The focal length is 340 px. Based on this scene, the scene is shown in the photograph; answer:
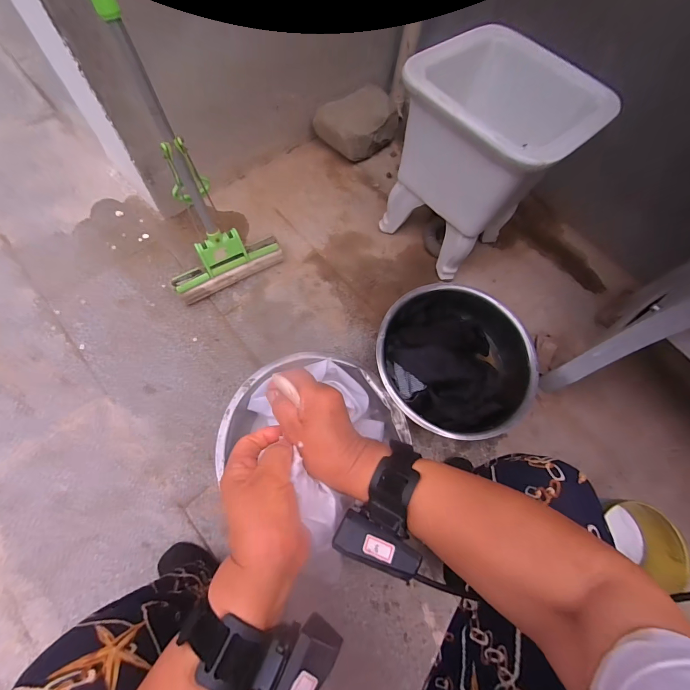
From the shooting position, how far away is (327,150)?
1053 millimetres

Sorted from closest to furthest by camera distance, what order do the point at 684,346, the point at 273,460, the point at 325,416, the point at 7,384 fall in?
1. the point at 273,460
2. the point at 325,416
3. the point at 684,346
4. the point at 7,384

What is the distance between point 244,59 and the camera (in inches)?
32.43

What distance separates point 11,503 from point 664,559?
118.7 cm

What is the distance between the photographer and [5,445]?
0.699 metres

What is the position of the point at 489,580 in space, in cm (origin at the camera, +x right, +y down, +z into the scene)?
(10.3, 16.8, 24.5)

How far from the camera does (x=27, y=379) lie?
750 mm

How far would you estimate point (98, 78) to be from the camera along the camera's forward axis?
2.033ft

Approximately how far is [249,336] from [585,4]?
1009 millimetres

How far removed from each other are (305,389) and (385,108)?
1015 mm

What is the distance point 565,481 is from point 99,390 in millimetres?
854

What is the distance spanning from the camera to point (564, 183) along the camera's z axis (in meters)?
0.973

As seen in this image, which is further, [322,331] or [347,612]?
[322,331]

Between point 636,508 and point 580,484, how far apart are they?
0.468m

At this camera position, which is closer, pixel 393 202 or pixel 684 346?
pixel 684 346

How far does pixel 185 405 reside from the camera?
75.7cm

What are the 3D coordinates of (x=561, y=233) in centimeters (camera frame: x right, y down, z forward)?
(64.6, -33.1, 102.3)

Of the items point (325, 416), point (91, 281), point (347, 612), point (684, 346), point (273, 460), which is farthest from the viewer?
point (91, 281)

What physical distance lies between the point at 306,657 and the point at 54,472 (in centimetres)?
71.3

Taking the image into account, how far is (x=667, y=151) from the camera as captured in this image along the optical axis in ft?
2.473

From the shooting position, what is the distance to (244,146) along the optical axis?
3.095 ft

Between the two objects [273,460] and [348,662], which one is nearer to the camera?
[273,460]

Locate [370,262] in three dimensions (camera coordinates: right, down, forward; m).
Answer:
(0.067, -0.221, 0.915)
